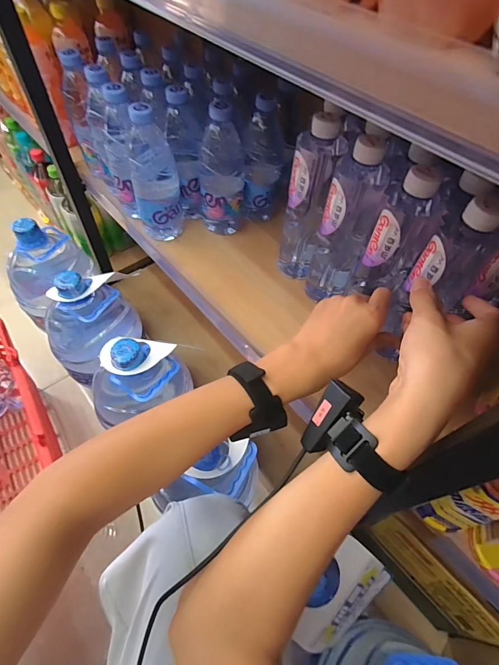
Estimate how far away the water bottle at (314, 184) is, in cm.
47.8
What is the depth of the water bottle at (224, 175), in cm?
54.9
